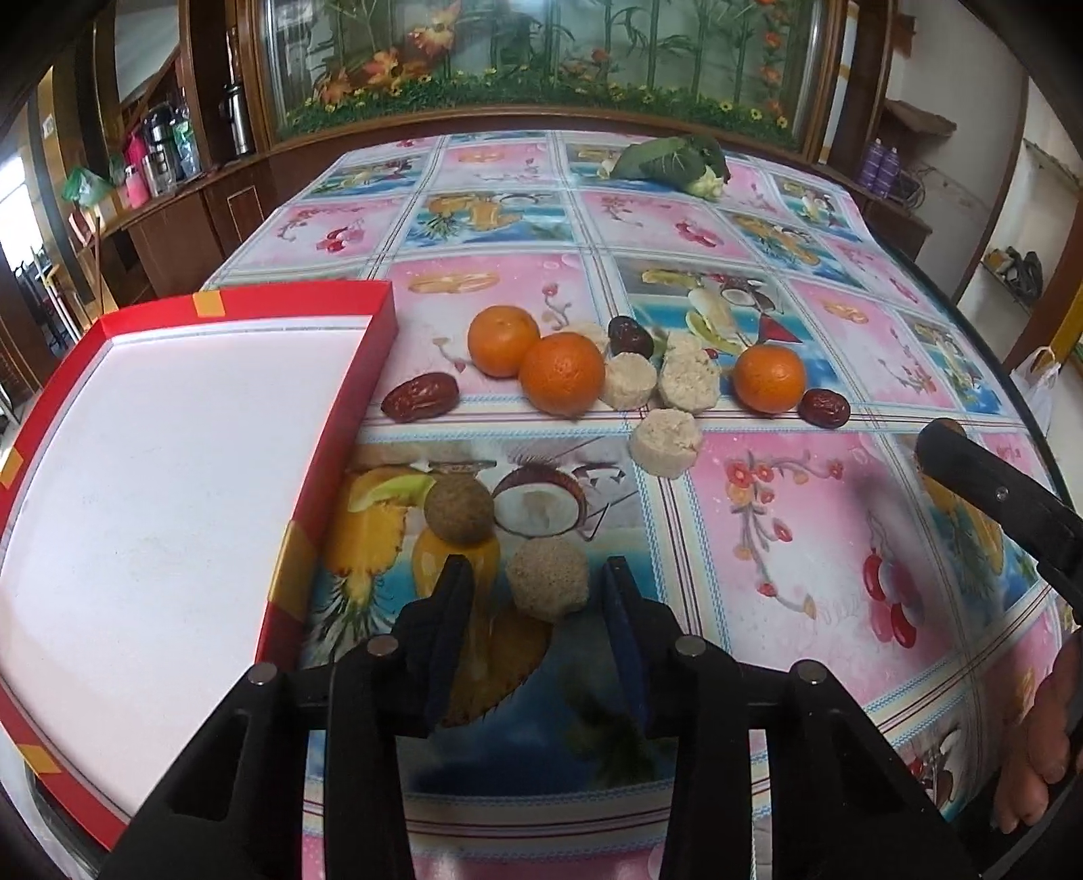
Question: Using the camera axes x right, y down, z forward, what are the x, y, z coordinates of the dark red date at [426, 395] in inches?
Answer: (-1.7, -1.0, 6.3)

